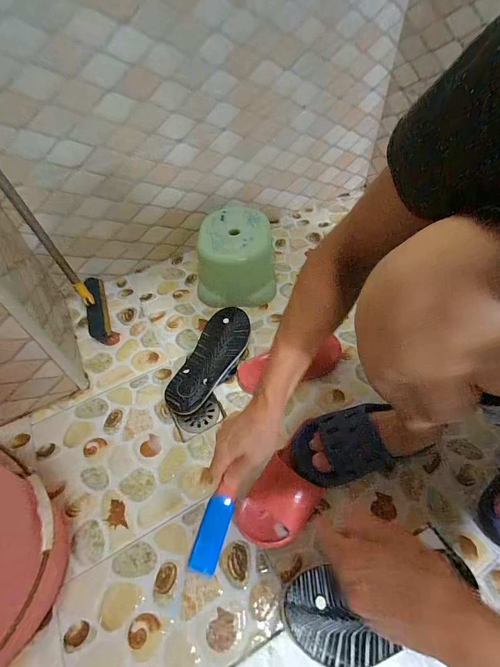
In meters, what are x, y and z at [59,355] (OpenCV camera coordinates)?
(-0.363, 0.042, 0.607)

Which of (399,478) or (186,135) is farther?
(186,135)

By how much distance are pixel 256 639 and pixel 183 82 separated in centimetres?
96.3

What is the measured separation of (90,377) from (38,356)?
145mm

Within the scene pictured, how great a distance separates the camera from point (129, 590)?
476 mm

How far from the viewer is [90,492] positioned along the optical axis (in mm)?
561

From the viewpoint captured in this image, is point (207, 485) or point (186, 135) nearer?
point (207, 485)

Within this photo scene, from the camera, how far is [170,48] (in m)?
0.638

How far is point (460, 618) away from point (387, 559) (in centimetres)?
5.2

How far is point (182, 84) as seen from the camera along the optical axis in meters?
0.656

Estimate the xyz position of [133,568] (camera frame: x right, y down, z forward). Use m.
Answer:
(-0.179, 0.362, 0.492)

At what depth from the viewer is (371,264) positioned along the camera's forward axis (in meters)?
0.377

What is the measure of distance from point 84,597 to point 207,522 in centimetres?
24.8

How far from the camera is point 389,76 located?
90.8 centimetres

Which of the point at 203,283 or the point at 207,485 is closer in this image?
the point at 207,485

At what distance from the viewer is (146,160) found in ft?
2.440

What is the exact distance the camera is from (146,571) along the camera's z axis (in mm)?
489

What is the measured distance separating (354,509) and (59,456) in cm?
54.0

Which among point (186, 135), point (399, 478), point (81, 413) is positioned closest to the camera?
point (399, 478)

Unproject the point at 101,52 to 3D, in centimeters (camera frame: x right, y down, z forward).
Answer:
(-27.4, -51.8, 58.9)

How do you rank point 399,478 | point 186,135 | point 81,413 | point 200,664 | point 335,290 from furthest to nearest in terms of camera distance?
point 186,135
point 81,413
point 399,478
point 200,664
point 335,290

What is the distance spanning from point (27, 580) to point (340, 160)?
1235 millimetres

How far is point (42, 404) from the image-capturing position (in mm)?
652
